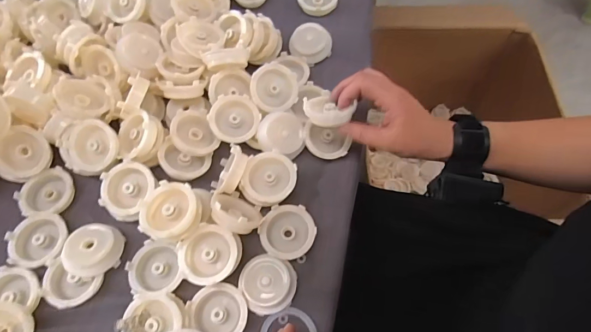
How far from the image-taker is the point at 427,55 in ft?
3.216

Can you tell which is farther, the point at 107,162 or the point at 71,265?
the point at 107,162

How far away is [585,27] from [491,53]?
0.738 metres

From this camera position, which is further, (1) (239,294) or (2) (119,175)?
(2) (119,175)

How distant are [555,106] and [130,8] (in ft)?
3.817

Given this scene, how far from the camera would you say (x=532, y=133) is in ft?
1.153

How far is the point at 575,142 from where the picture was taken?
0.333 meters

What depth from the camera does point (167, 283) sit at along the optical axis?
35.9 centimetres

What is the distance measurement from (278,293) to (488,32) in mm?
866

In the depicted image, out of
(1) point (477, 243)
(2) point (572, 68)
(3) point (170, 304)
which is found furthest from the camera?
(2) point (572, 68)

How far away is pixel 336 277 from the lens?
356 millimetres

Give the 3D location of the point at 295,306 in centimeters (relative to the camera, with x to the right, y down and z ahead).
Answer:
(0.0, 13.3, 34.5)

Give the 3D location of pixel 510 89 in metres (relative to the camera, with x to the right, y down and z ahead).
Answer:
(0.638, -0.227, 1.051)

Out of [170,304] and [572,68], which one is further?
[572,68]

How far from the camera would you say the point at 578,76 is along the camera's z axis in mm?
1278

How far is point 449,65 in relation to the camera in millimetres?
1006

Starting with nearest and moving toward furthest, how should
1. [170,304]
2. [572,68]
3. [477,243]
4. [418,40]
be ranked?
[170,304], [477,243], [418,40], [572,68]

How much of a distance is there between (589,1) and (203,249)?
1783 millimetres

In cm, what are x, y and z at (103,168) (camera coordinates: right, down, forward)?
(-19.9, 0.2, 38.4)

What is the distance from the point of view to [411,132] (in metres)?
0.341

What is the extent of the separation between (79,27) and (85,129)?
145mm

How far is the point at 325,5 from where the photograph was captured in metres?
0.494

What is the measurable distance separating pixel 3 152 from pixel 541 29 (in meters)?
1.614
